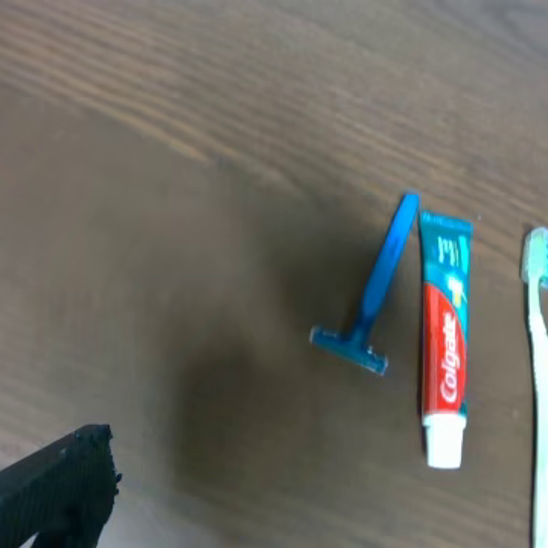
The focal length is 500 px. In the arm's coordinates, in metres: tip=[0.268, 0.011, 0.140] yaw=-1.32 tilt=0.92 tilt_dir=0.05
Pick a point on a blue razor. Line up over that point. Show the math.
Blue razor: at (347, 344)
Spot straight below the gripper: (252, 481)
Gap right in the picture ≈ 0.044 m
Gap up in the picture ≈ 0.068 m
Picture right, in the arm's axes = (cos(yaw), sin(yaw)) = (cos(-1.32), sin(-1.32)) = (0.248, -0.969)
Picture up, in the arm's axes = (-sin(yaw), cos(yaw)) = (0.969, 0.248)
Move = gap right × picture right + gap up × picture up = 0.044 × (0.248, -0.969) + 0.068 × (0.969, 0.248) = (0.077, -0.026) m
Target = tip + move = (0.268, 0.011) + (0.077, -0.026) = (0.345, -0.015) m
Distance to move = √(0.077² + (-0.026)²) = 0.081 m
Lined up to begin with (within 0.02 m)? 0.081 ≥ 0.02, so no
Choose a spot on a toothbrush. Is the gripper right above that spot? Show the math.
Toothbrush: at (544, 253)
Spot straight below the gripper: (252, 481)
Gap right in the picture ≈ 0.165 m
Gap up in the picture ≈ 0.133 m
Picture right, in the arm's axes = (cos(yaw), sin(yaw)) = (cos(-1.32), sin(-1.32)) = (0.248, -0.969)
Picture up, in the arm's axes = (-sin(yaw), cos(yaw)) = (0.969, 0.248)
Move = gap right × picture right + gap up × picture up = 0.165 × (0.248, -0.969) + 0.133 × (0.969, 0.248) = (0.170, -0.127) m
Target = tip + move = (0.268, 0.011) + (0.170, -0.127) = (0.438, -0.116) m
Distance to move = √(0.170² + (-0.127)²) = 0.212 m
Lined up (within 0.02 m)? 0.212 ≥ 0.02, so no
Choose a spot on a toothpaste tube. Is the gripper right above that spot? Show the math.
Toothpaste tube: at (446, 233)
Spot straight below the gripper: (252, 481)
Gap right in the picture ≈ 0.104 m
Gap up in the picture ≈ 0.142 m
Picture right, in the arm's axes = (cos(yaw), sin(yaw)) = (cos(-1.32), sin(-1.32)) = (0.248, -0.969)
Picture up, in the arm's axes = (-sin(yaw), cos(yaw)) = (0.969, 0.248)
Move = gap right × picture right + gap up × picture up = 0.104 × (0.248, -0.969) + 0.142 × (0.969, 0.248) = (0.163, -0.066) m
Target = tip + move = (0.268, 0.011) + (0.163, -0.066) = (0.431, -0.055) m
Distance to move = √(0.163² + (-0.066)²) = 0.176 m
Lined up (within 0.02 m)? 0.176 ≥ 0.02, so no
